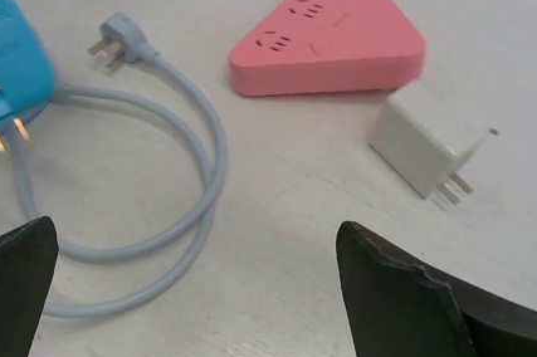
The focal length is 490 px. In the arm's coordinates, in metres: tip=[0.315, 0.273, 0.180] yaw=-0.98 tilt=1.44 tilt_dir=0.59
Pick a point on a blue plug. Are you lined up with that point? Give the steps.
Blue plug: pixel (4, 44)
Going straight down, the gripper lands at: (217, 352)
Error right in the picture: about -0.090 m
Error up in the picture: about 0.103 m
Picture right, in the arm's axes = (cos(yaw), sin(yaw)) = (cos(-0.98), sin(-0.98)) = (0.557, -0.830)
Picture up, in the arm's axes = (-sin(yaw), cos(yaw)) = (0.830, 0.557)
Move = error right * picture right + error up * picture up = -0.090 * (0.557, -0.830) + 0.103 * (0.830, 0.557) = (0.035, 0.132) m
Goal = tip + move = (0.315, 0.273) + (0.035, 0.132) = (0.350, 0.405) m
Length of the move = sqrt(0.035^2 + 0.132^2) = 0.137 m
Lined up (within 0.02 m)? 0.137 >= 0.02, so no
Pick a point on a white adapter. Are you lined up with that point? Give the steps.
White adapter: pixel (420, 136)
Going straight down, the gripper lands at: (217, 352)
Error right in the picture: about 0.125 m
Error up in the picture: about 0.113 m
Picture right, in the arm's axes = (cos(yaw), sin(yaw)) = (cos(-0.98), sin(-0.98)) = (0.557, -0.830)
Picture up, in the arm's axes = (-sin(yaw), cos(yaw)) = (0.830, 0.557)
Move = error right * picture right + error up * picture up = 0.125 * (0.557, -0.830) + 0.113 * (0.830, 0.557) = (0.163, -0.041) m
Goal = tip + move = (0.315, 0.273) + (0.163, -0.041) = (0.478, 0.232) m
Length of the move = sqrt(0.163^2 + (-0.041)^2) = 0.168 m
Lined up (within 0.02 m)? 0.168 >= 0.02, so no
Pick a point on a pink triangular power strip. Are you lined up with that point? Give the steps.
Pink triangular power strip: pixel (338, 35)
Going straight down, the gripper lands at: (217, 352)
Error right in the picture: about 0.088 m
Error up in the picture: about 0.205 m
Picture right, in the arm's axes = (cos(yaw), sin(yaw)) = (cos(-0.98), sin(-0.98)) = (0.557, -0.830)
Picture up, in the arm's axes = (-sin(yaw), cos(yaw)) = (0.830, 0.557)
Move = error right * picture right + error up * picture up = 0.088 * (0.557, -0.830) + 0.205 * (0.830, 0.557) = (0.219, 0.041) m
Goal = tip + move = (0.315, 0.273) + (0.219, 0.041) = (0.534, 0.314) m
Length of the move = sqrt(0.219^2 + 0.041^2) = 0.223 m
Lined up (within 0.02 m)? 0.223 >= 0.02, so no
